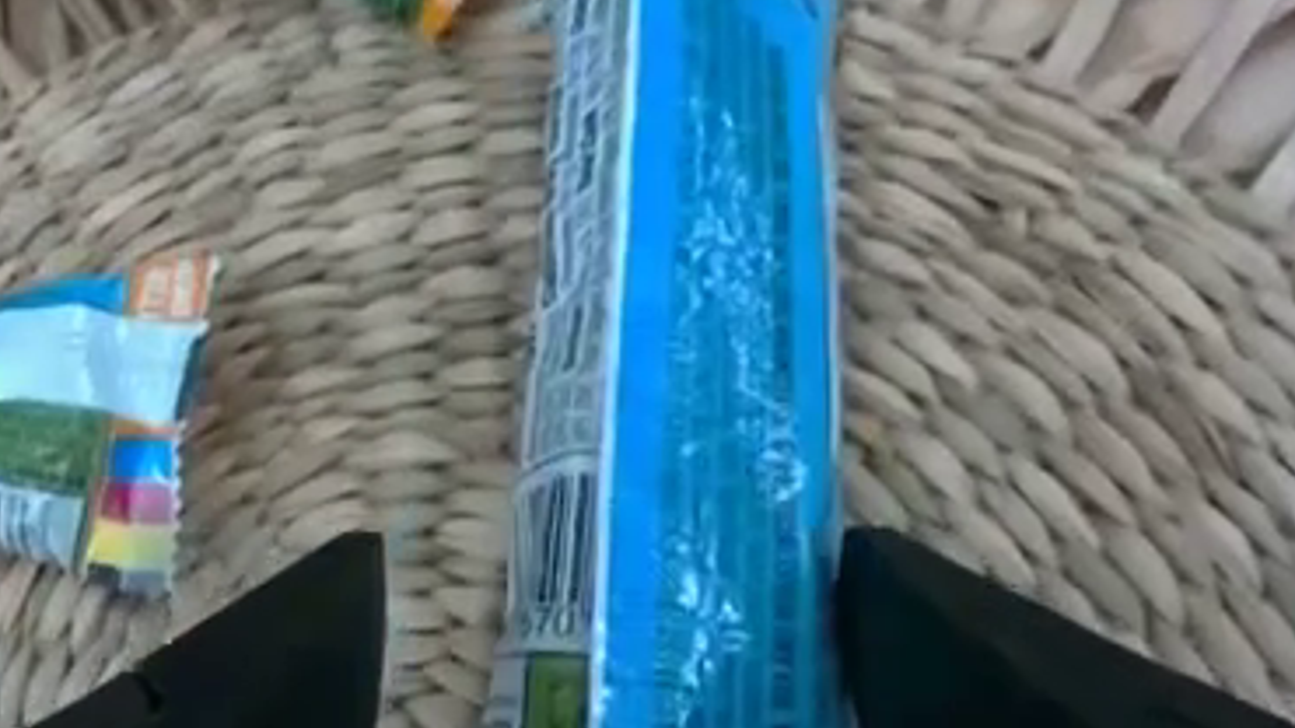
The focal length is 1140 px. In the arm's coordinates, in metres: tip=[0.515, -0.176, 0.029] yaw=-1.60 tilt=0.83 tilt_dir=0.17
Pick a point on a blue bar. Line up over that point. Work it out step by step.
Blue bar: at (677, 449)
Going straight down, the gripper lands at: (621, 587)
Error right in the image ≈ 0.007 m
Error up in the image ≈ 0.011 m
Image right, in the arm's axes = (cos(yaw), sin(yaw)) = (cos(-1.60), sin(-1.60)) = (-0.029, -1.000)
Image up, in the arm's axes = (-sin(yaw), cos(yaw)) = (1.000, -0.029)
Move = error right × image right + error up × image up = 0.007 × (-0.029, -1.000) + 0.011 × (1.000, -0.029) = (0.011, -0.007) m
Target = tip + move = (0.515, -0.176) + (0.011, -0.007) = (0.526, -0.183) m
Distance to move = √(0.011² + (-0.007)²) = 0.013 m
Lined up already (within 0.02 m)? 0.013 < 0.02, so yes
